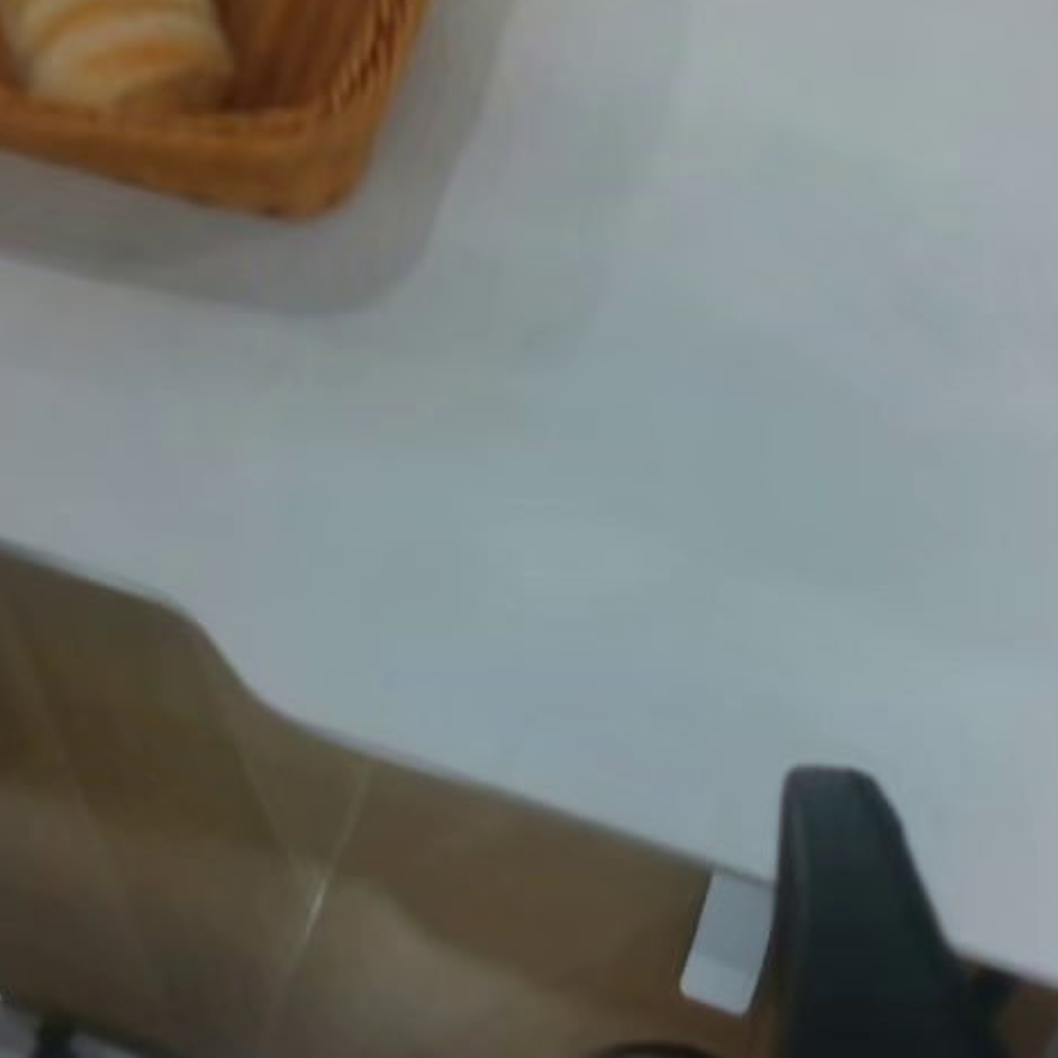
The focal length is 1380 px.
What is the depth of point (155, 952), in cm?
136.9
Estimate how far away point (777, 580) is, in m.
0.43
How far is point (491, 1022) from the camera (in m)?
1.35
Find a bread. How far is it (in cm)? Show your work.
Location: (107, 35)
Edges: (5, 42), (225, 42)
Size in the image = 225 − 5 = 220 px
Real size ≈ 6.8 cm
Distance from the camera = focal length × real size / size in the image = 1380 × 6.8 / 220 = 42.7 cm
